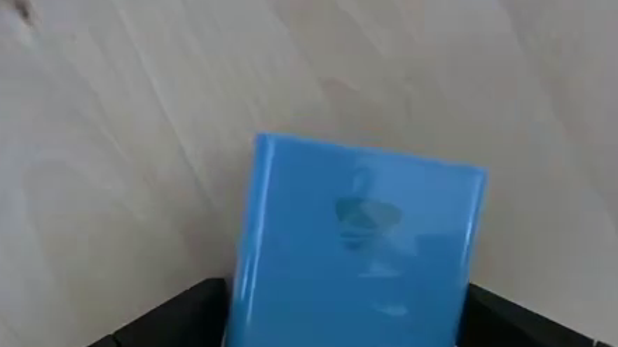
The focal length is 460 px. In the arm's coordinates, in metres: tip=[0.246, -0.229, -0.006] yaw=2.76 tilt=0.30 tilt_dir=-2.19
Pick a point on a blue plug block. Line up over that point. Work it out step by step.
Blue plug block: pixel (355, 287)
Going straight down, the gripper lands at: (336, 300)
Error right in the picture ≈ -0.001 m
Error up in the picture ≈ 0.008 m
Picture right, in the arm's axes = (cos(yaw), sin(yaw)) = (cos(2.76), sin(2.76)) = (-0.928, 0.372)
Picture up, in the arm's axes = (-sin(yaw), cos(yaw)) = (-0.372, -0.928)
Move = error right × picture right + error up × picture up = -0.001 × (-0.928, 0.372) + 0.008 × (-0.372, -0.928) = (-0.002, -0.008) m
Target = tip + move = (0.246, -0.229) + (-0.002, -0.008) = (0.244, -0.237) m
Distance to move = √((-0.002)² + (-0.008)²) = 0.008 m
Lined up already (within 0.02 m)? 0.008 < 0.02, so yes
